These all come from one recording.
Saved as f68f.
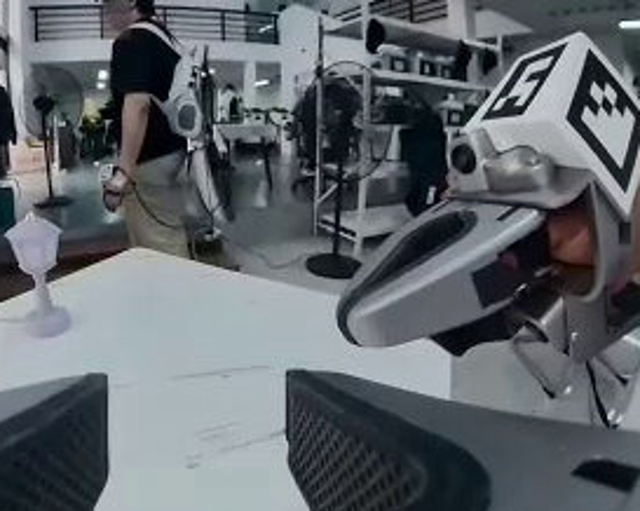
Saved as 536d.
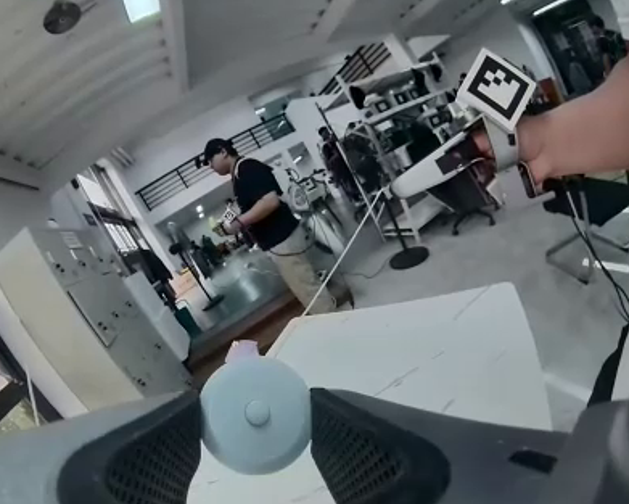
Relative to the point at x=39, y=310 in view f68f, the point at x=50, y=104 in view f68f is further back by 2.19 metres.
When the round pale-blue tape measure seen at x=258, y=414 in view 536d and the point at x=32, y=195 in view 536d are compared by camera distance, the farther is the point at x=32, y=195 in view 536d.
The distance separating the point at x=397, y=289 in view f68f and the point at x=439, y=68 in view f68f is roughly 3.68 metres.
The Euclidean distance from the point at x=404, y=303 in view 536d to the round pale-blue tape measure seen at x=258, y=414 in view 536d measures 0.68 metres.
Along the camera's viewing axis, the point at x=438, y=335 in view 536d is 0.53 metres out.
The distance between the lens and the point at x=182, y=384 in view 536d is 1.75 metres.
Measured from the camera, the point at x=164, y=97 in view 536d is 2.07 metres away.
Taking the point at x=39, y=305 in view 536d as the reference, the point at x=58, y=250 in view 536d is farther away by 0.19 metres.
